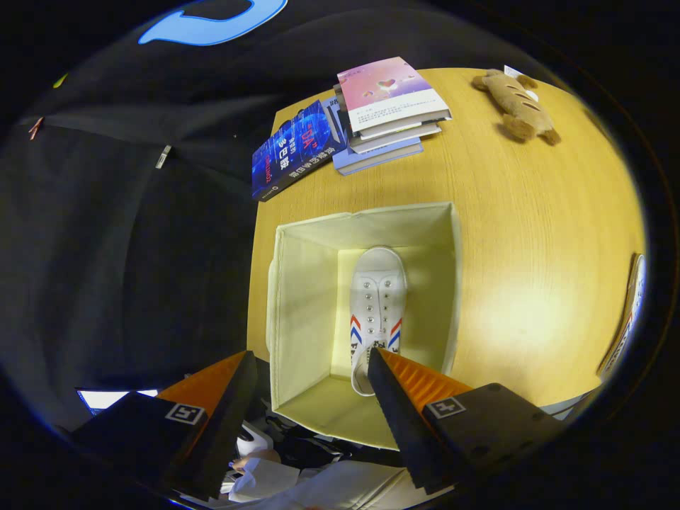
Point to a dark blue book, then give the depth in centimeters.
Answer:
(292,149), 44.1 centimeters

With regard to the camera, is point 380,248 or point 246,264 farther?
point 246,264

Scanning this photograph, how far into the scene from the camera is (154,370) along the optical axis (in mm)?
536

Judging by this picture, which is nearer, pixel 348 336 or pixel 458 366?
pixel 458 366

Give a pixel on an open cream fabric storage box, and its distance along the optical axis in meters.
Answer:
(306,296), 0.313 meters

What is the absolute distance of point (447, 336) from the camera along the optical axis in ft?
0.966

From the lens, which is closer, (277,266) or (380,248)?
(277,266)

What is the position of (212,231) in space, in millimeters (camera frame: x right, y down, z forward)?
(-474, -104, 774)

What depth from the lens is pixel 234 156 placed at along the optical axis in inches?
31.65

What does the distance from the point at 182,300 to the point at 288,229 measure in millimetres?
673

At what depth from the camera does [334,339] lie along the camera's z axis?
0.379 meters

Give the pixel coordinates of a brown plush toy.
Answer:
[518, 105]

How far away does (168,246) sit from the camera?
649mm

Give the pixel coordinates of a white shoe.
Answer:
[629, 312]

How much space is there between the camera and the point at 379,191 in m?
0.391

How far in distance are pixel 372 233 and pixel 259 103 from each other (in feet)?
2.370

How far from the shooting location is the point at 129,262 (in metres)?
0.538

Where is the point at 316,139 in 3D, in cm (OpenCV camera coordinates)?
(-3.8, -25.9, 39.9)

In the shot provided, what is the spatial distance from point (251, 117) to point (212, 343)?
0.991m

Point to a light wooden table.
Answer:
[526,234]

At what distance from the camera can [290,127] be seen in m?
0.461

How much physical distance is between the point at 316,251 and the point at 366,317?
0.436 ft
